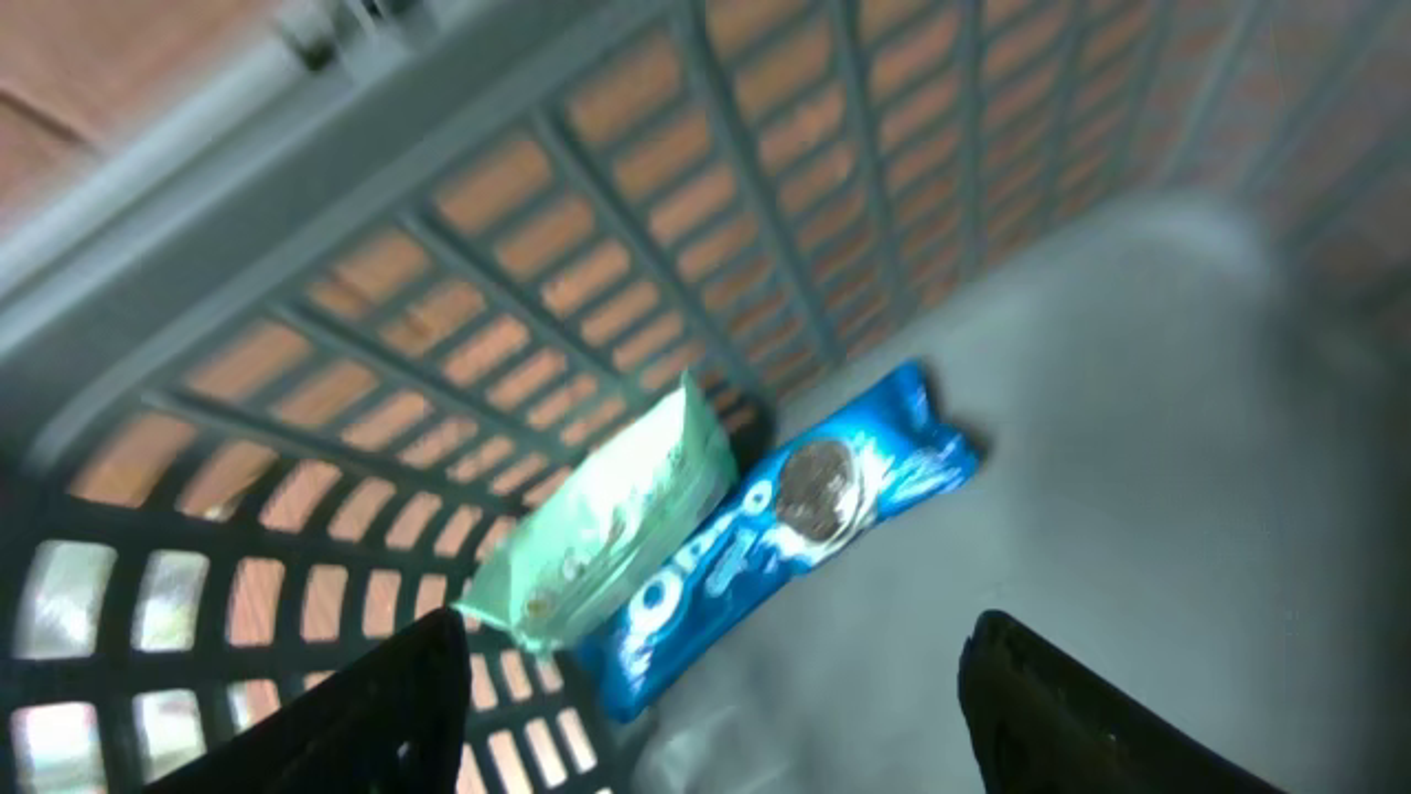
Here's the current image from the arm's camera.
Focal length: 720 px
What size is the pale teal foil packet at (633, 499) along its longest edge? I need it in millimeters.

112

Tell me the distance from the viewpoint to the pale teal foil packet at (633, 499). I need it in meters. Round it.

0.27

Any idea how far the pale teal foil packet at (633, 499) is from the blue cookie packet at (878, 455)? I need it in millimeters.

103

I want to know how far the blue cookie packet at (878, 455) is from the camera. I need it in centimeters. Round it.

30

